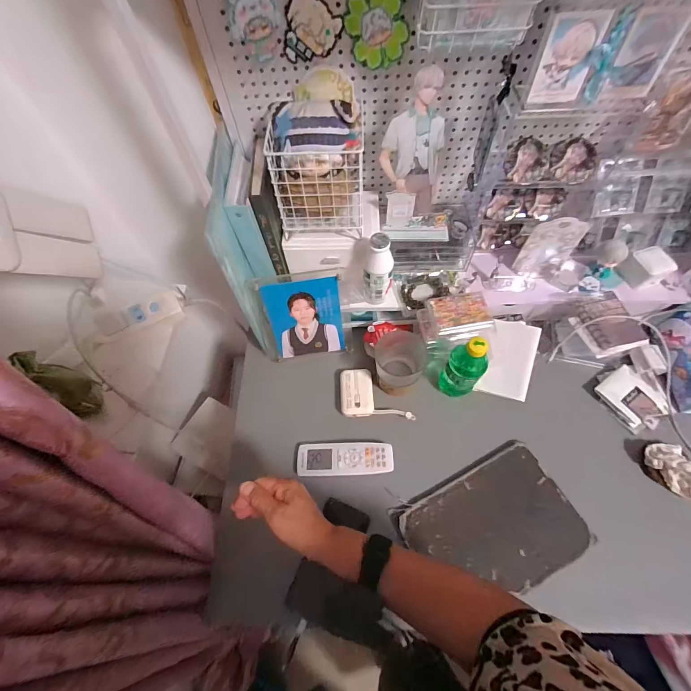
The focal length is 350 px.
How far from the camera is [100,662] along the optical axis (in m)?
0.308

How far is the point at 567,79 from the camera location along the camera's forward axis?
44.4 centimetres

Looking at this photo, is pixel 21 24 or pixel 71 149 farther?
pixel 71 149

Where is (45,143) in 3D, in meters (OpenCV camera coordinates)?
(-0.440, -0.296, 0.509)

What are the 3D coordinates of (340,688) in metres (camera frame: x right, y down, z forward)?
(-0.014, 0.953, 0.965)

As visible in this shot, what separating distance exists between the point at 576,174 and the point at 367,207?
1.124ft

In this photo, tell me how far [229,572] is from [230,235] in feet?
2.878

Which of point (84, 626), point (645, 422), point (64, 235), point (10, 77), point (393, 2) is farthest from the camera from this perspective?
point (645, 422)

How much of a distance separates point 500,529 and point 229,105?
782 mm

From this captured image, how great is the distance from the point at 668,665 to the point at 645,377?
20.46 inches

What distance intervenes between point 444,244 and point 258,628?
1040mm

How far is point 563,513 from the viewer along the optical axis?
0.537 metres

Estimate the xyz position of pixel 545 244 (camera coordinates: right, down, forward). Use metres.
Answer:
(0.354, -0.180, 0.617)

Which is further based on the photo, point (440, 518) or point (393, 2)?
point (440, 518)

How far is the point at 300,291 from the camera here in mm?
578

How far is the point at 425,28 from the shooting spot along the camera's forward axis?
391 millimetres

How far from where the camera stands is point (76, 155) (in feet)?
1.808

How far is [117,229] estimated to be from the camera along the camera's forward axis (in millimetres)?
634

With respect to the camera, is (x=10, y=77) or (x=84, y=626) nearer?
(x=84, y=626)

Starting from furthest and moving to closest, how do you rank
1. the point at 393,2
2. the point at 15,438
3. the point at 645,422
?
the point at 645,422 > the point at 393,2 > the point at 15,438

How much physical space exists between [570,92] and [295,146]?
0.368 metres

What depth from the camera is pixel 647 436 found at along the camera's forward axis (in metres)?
0.608

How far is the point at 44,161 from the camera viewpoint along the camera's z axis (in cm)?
51.3
